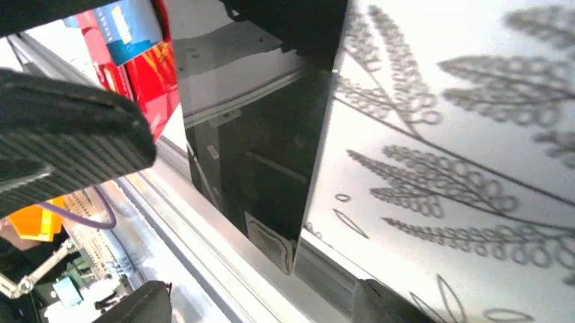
Aligning with the blue VIP card @ (126, 18). Lateral correction? Vertical correction (cm)?
4.3 centimeters left, then 7.5 centimeters up
how far ahead along the gripper direction is the blue VIP card @ (126, 18)
Give it in cm.
3.5 centimeters
